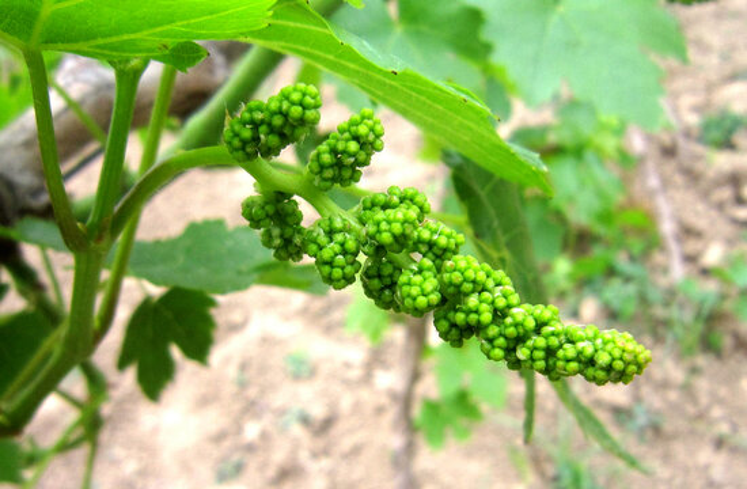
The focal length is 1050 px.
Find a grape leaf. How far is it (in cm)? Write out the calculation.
Position in the image: (203, 258)
Edges: (129, 264), (270, 256)
Span in the image = √((270 − 129)² + (264 − 256)²) = 141 px
Real span ≈ 3.5 cm
Distance from the camera = focal length × real span / span in the image = 1050 × 3.5 / 141 = 26.1 cm
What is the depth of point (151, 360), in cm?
28.9
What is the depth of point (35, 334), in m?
0.291
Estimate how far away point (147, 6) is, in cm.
16.9
